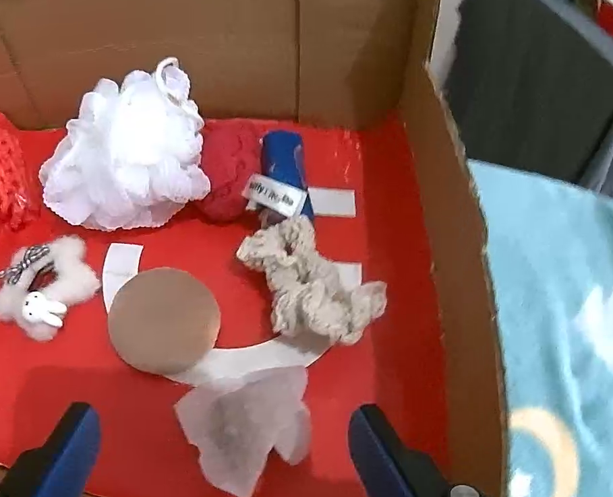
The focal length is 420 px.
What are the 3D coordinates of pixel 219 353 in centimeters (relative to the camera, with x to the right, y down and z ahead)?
(-3.9, 4.8, 18.4)

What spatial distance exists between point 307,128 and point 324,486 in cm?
22.8

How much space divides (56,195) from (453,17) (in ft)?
3.82

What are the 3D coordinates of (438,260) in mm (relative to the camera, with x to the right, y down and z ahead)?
(61, 4, 184)

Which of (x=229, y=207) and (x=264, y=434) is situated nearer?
(x=264, y=434)

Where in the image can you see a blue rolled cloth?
[283, 176]

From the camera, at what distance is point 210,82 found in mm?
265

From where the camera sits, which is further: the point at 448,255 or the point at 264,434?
the point at 448,255

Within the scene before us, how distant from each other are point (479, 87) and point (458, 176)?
0.95 metres

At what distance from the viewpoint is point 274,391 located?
6.35 inches

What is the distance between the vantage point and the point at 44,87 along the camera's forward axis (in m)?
0.26

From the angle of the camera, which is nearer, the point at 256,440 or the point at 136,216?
the point at 256,440

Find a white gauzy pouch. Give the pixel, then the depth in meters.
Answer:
[246,425], 0.146 meters

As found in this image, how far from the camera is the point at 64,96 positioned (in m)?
0.27

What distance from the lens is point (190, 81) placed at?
0.26 m

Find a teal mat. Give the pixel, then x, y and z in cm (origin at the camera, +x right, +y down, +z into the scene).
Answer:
[563, 344], at (15.5, 4.9, 20.8)

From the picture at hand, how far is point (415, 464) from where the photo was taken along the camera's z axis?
8.1cm

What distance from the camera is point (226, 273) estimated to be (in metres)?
0.21

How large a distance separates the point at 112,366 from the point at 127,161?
98 mm

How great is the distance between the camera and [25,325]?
0.17 metres
